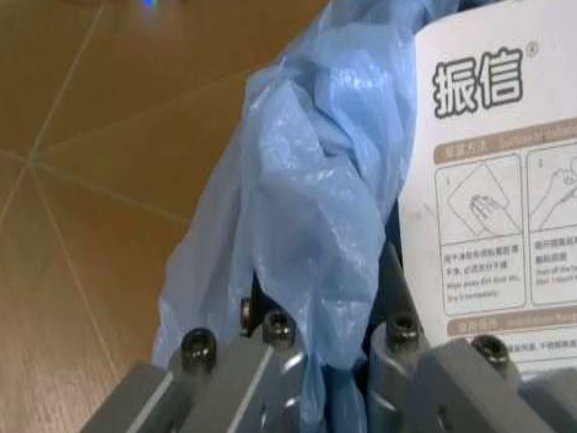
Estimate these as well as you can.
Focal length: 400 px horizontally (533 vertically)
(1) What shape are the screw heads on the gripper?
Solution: The screw heads are round.
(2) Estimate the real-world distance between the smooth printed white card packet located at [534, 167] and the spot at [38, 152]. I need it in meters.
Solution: approximately 0.377 metres
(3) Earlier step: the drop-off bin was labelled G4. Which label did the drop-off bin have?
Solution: The drop-off bin was labelled G4.
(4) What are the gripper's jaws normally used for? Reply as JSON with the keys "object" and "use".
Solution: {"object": "gripper jaws", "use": "grasping and holding objects"}
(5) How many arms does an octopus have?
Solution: An octopus has eight arms.
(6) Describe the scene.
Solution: A gripper with dark screws holds a crumpled, translucent blue plastic bag or sheet above a brown surface marked with pale lines. To the right is a white printed sheet or packet with Chinese characters and small instruction drawings.
